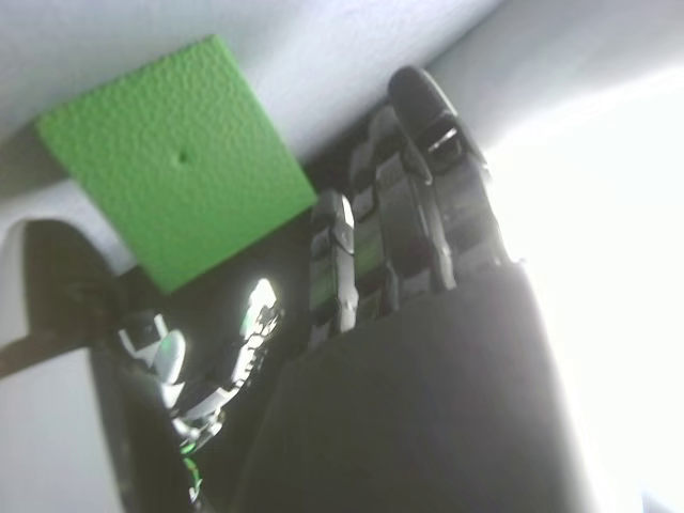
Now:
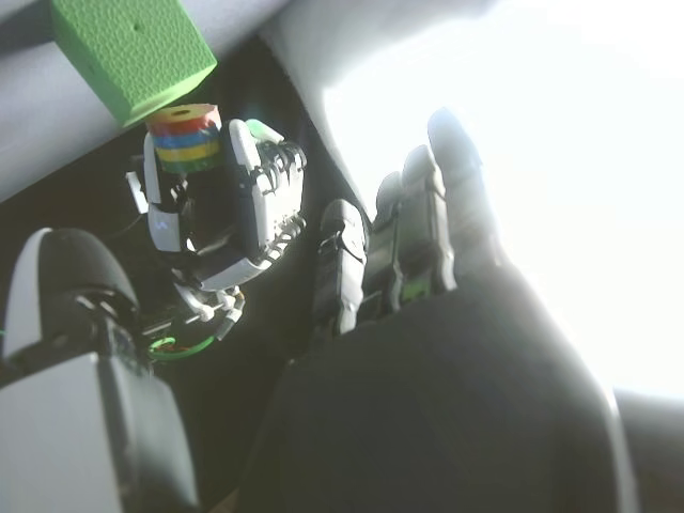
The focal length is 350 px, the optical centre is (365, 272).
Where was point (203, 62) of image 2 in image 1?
[293, 200]
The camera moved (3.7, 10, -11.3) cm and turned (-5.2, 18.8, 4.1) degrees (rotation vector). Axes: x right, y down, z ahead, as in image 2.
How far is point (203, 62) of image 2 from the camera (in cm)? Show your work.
Same point in image 1: (293, 200)
Lens distortion: small
With the camera's turn undone = (293, 200) rotated by (5.2, -18.8, -4.1) degrees = (148, 164)
Disparity in y = 164 - 62 = 102 px
Pixels from centre = 164 - 272 = -108 px
Depth = (focal length * move down - pixels from centre * move ahead) / disparity = (350 * 10 - (-108) * (-11.3)) / 102 = (3500 - 1220.4) / 102 = 2279.6 / 102 = 22.3 cm
